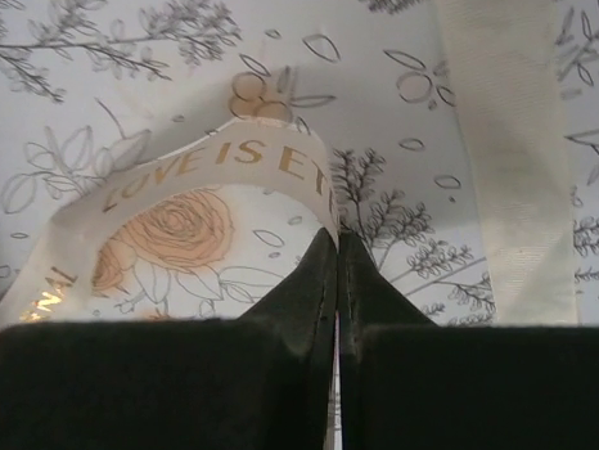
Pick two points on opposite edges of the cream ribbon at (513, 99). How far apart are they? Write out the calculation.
Physical size ~ 2.4 cm
Opposite edges: (456, 102), (558, 97)
Apparent size = sqrt((558 - 456)**2 + (102 - 97)**2) = 102 px
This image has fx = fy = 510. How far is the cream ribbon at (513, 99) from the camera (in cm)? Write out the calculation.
Depth = focal length * physical size / apparent size = 510 * 2.4 / 102 = 12.0 cm
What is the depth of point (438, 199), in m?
0.14
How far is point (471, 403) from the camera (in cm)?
3.1
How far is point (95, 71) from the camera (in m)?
0.13
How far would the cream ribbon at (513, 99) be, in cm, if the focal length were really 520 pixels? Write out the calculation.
Depth = focal length * physical size / apparent size = 520 * 2.4 / 102 = 12.2 cm
